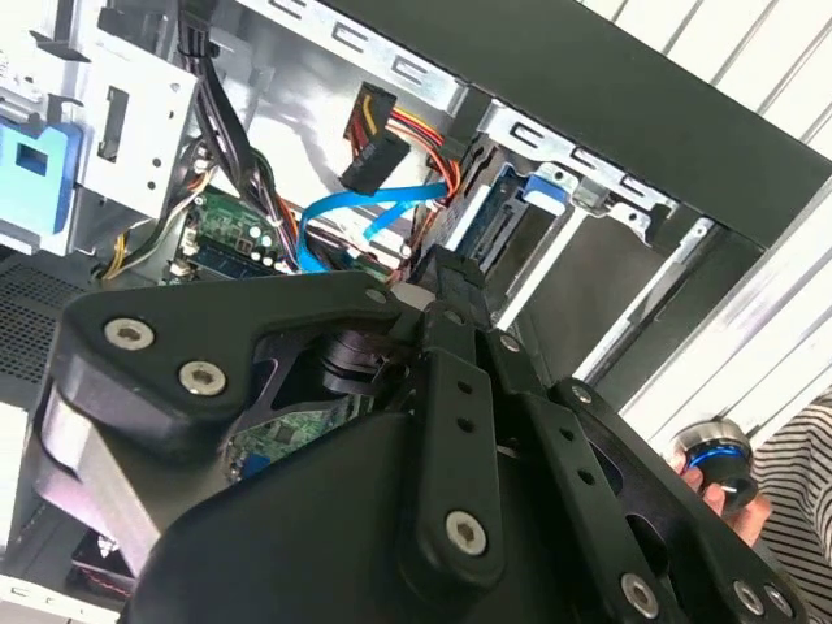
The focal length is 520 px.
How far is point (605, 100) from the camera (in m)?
0.172
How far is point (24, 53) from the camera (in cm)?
18.1
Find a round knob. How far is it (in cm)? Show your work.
Pixel: (713, 454)
Opposite edges: (702, 474), (751, 446)
Apparent span = √((751 - 702)² + (474 - 446)²) = 56 px
Actual span ≈ 5.1 cm
Depth = focal length · actual span / apparent span = 520 · 5.1 / 56 = 47.4 cm
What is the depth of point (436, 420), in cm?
7.9
